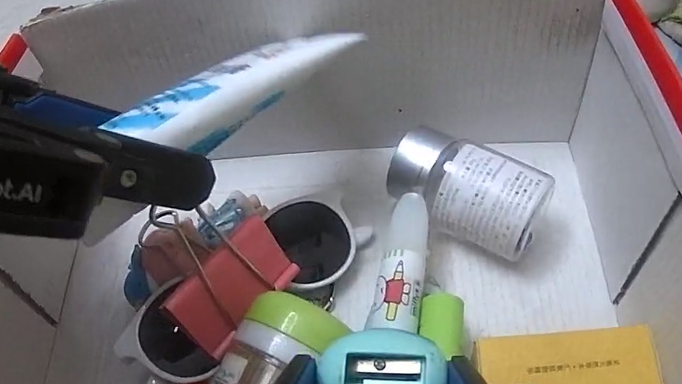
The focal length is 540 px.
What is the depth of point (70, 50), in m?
0.216
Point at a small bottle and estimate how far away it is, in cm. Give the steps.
Position in the image: (481, 198)
Edge pixels: (390, 162), (534, 219)
Apparent span = sqrt((534 - 390)^2 + (219 - 162)^2) = 155 px
Real span: about 6.8 cm
Depth = focal length * real span / apparent span = 540 * 6.8 / 155 = 23.7 cm
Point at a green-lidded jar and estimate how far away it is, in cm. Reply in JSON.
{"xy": [287, 328], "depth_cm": 17.8}
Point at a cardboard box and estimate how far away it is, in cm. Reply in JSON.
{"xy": [539, 54], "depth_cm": 23.8}
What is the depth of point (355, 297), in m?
0.240
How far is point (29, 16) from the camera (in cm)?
42.1
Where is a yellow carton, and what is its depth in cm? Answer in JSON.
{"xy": [567, 374], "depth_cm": 18.2}
